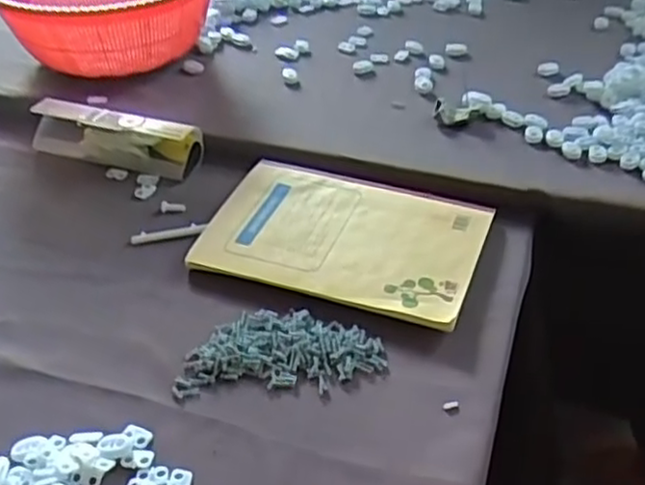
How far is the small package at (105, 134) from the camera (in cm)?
63.3
